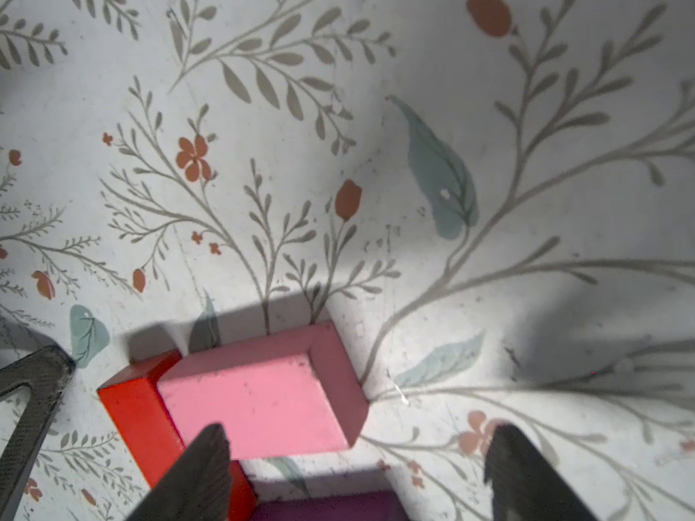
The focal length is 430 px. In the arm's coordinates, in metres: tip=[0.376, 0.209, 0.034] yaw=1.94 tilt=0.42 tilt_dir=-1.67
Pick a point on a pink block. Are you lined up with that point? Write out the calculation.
Pink block: at (274, 387)
Where the gripper would land: (403, 374)
Gap right in the picture ≈ -0.031 m
Gap up in the picture ≈ -0.002 m
Picture right, in the arm's axes = (cos(yaw), sin(yaw)) = (cos(1.94), sin(1.94)) = (-0.361, 0.933)
Picture up, in the arm's axes = (-sin(yaw), cos(yaw)) = (-0.933, -0.361)
Move = gap right * picture right + gap up * picture up = -0.031 * (-0.361, 0.933) + (-0.002) * (-0.933, -0.361) = (0.013, -0.028) m
New position = tip + move = (0.376, 0.209) + (0.013, -0.028) = (0.389, 0.181) m
Length of the move = sqrt(0.013^2 + (-0.028)^2) = 0.031 m
Lined up (within 0.02 m)? 0.031 >= 0.02, so no
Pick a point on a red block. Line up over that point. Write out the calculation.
Red block: at (128, 395)
Where the gripper would land: (403, 374)
Gap right in the picture ≈ -0.089 m
Gap up in the picture ≈ -0.022 m
Picture right, in the arm's axes = (cos(yaw), sin(yaw)) = (cos(1.94), sin(1.94)) = (-0.361, 0.933)
Picture up, in the arm's axes = (-sin(yaw), cos(yaw)) = (-0.933, -0.361)
Move = gap right * picture right + gap up * picture up = -0.089 * (-0.361, 0.933) + (-0.022) * (-0.933, -0.361) = (0.053, -0.075) m
New position = tip + move = (0.376, 0.209) + (0.053, -0.075) = (0.429, 0.134) m
Length of the move = sqrt(0.053^2 + (-0.075)^2) = 0.092 m
Already lined up (within 0.02 m)? 0.092 >= 0.02, so no
